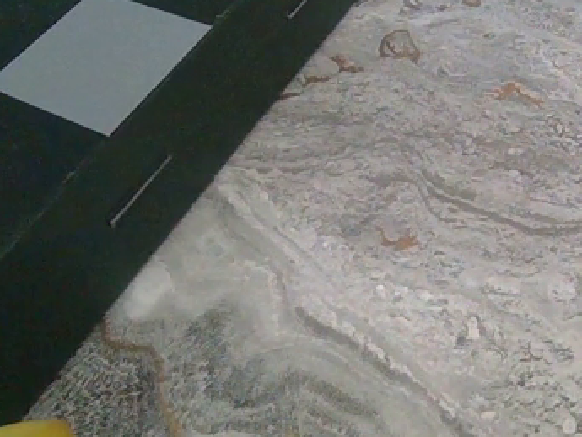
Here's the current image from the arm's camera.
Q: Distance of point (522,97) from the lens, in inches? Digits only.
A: 7.6
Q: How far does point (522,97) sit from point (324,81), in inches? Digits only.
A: 2.4
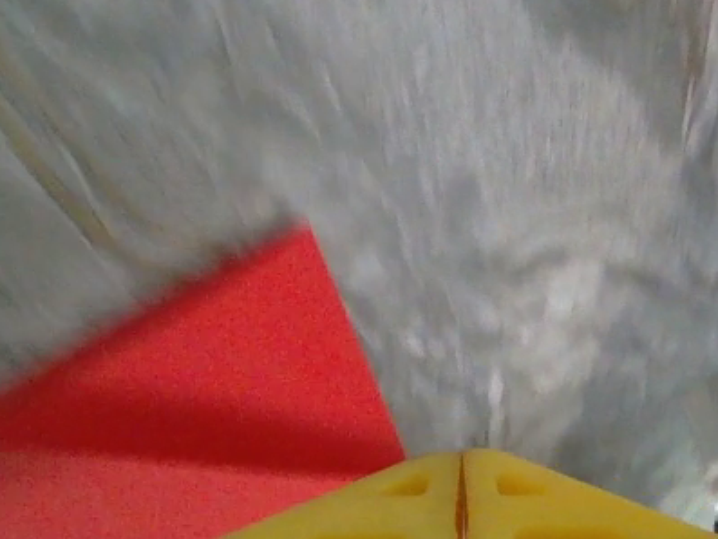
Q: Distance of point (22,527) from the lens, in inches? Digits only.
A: 4.8
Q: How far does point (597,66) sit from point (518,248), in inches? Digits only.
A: 2.2
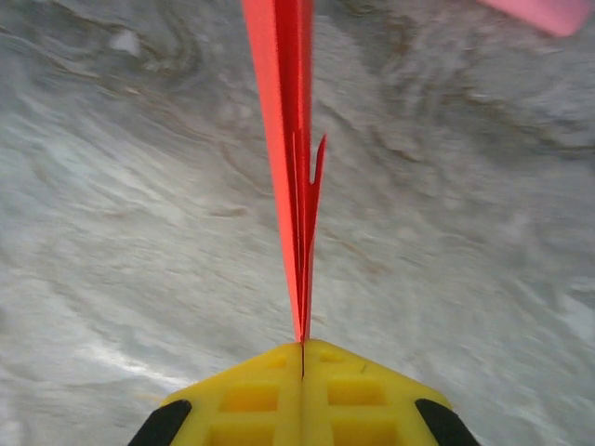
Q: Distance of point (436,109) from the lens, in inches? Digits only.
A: 9.9
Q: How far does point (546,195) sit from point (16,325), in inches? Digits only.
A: 14.5
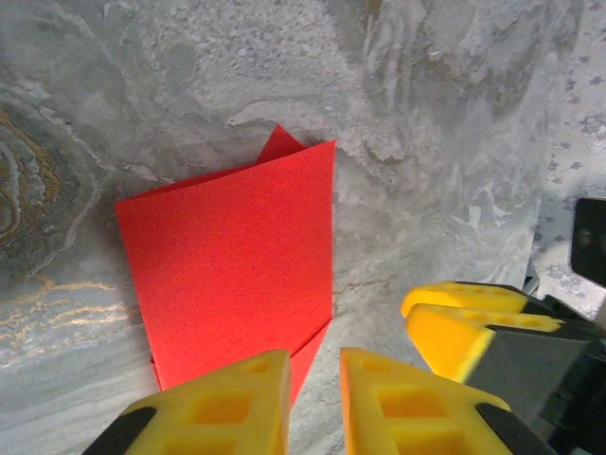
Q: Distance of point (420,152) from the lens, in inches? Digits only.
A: 9.1
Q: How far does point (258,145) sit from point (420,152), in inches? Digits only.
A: 5.0
